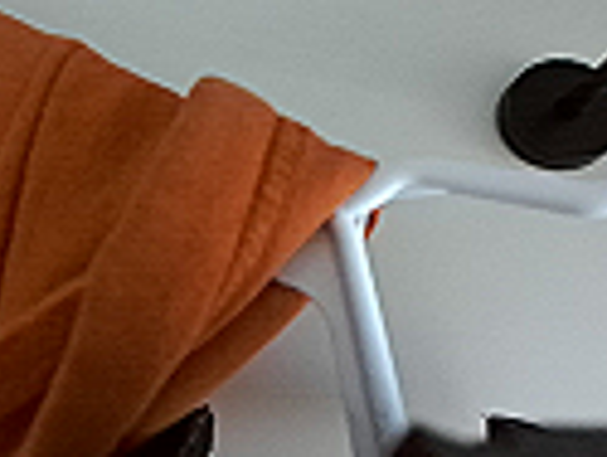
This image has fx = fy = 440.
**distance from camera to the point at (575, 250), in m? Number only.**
0.170

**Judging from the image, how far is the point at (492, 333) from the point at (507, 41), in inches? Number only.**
4.8

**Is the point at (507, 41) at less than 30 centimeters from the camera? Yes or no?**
yes

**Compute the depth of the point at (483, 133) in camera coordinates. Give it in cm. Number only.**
18.3

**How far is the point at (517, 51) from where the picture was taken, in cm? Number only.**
19.3

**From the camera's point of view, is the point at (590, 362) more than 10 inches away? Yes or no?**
no

